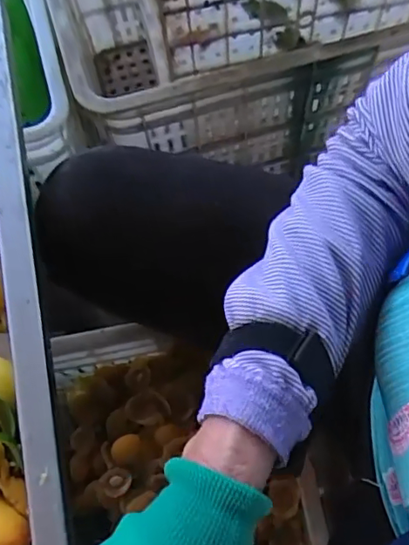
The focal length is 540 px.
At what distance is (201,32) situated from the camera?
0.624 meters

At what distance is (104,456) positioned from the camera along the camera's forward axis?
51.4 centimetres

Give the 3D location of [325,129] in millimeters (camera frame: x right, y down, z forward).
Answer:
(163, -180, 756)

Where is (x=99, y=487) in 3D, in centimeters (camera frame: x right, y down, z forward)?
(-10.2, 21.1, 50.9)

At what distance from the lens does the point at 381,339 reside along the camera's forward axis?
27.9cm

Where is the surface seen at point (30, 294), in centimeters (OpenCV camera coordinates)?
(-11.1, 1.8, 36.5)

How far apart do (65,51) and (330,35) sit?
28.7 cm

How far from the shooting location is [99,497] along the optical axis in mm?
508

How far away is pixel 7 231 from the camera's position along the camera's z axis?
37.9 cm

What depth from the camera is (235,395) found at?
9.56 inches

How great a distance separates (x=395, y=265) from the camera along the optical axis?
289 mm

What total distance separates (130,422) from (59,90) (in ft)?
1.180

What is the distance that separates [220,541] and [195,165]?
288 mm

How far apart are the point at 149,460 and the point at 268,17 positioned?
47.0 centimetres

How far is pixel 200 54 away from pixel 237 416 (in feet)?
1.643

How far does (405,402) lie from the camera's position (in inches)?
9.91

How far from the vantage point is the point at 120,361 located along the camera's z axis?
556mm

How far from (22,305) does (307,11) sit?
452 mm
